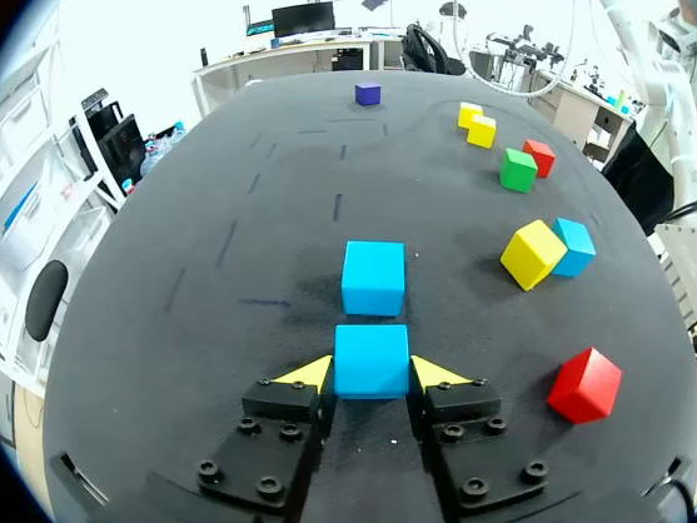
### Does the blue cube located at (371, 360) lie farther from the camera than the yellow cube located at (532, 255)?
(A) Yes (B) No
(B) No

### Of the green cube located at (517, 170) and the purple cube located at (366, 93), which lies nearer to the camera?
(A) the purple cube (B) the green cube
(B) the green cube

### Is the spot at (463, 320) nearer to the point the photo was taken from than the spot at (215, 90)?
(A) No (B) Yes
(B) Yes

